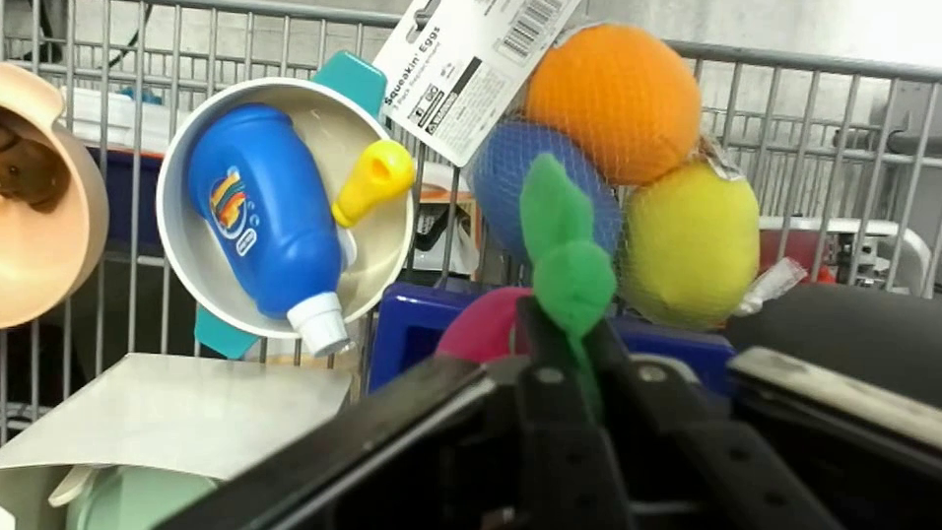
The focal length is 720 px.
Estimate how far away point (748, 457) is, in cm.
9.5
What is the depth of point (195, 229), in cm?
37.1
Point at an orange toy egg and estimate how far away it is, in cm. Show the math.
Location: (612, 91)
Endpoints: (554, 47), (687, 153)
Apparent span = √((687 - 554)² + (153 - 47)²) = 170 px
Real span ≈ 8.0 cm
Depth = focal length × real span / apparent span = 720 × 8.0 / 170 = 33.9 cm
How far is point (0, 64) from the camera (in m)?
0.350
